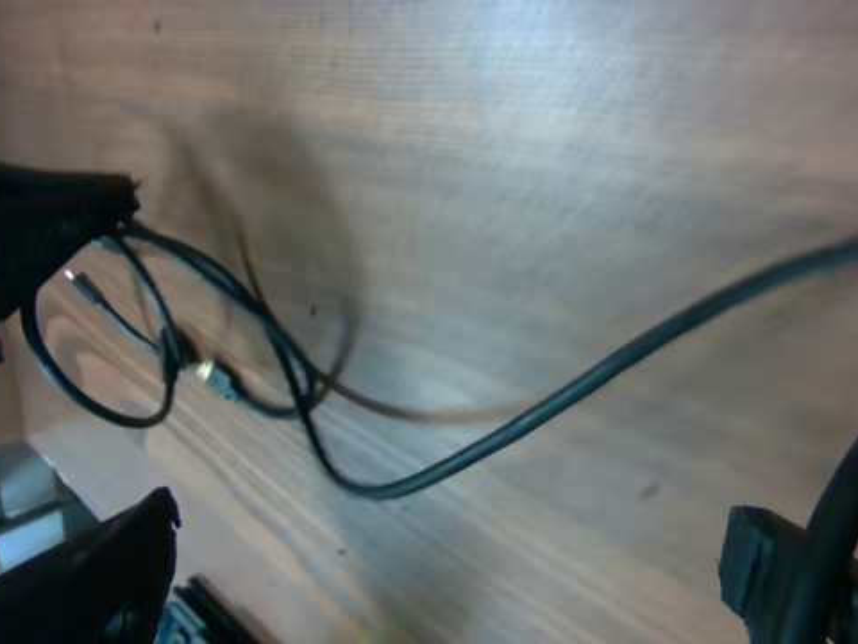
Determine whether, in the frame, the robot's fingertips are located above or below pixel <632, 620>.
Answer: In the frame, the robot's fingertips are above pixel <632, 620>.
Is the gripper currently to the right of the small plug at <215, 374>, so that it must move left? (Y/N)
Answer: Y
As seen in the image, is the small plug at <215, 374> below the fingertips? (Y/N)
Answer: N.
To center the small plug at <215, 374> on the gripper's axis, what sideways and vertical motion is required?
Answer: Shift 5.8 inches left and 4.1 inches down.
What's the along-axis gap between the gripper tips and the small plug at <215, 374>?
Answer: The small plug at <215, 374> is 9.1 inches ahead.
